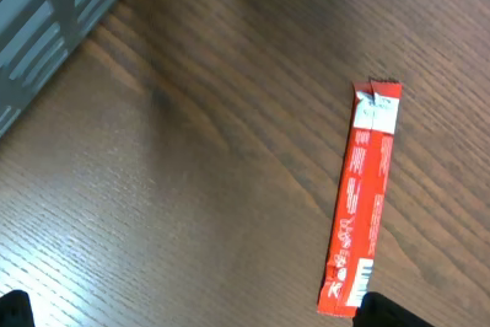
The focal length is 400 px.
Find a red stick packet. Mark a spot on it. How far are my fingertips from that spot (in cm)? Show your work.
Where the fingertips would meet: pixel (186, 314), depth ~ 9.5 cm
Red stick packet: pixel (377, 94), depth ~ 26.3 cm
Forward = object depth - fingertip depth = 26.3 - 9.5 = 16.8 cm
Right of the fingertips ~ 12.4 cm
Down from the fingertips ~ -8.6 cm
Distance = sqrt(forward**2 + right**2 + down**2) = sqrt(16.8**2 + 12.4**2 + (-8.6)**2) = 22.6 cm
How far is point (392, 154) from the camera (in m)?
0.271
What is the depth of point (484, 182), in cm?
28.1
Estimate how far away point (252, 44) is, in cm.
25.7
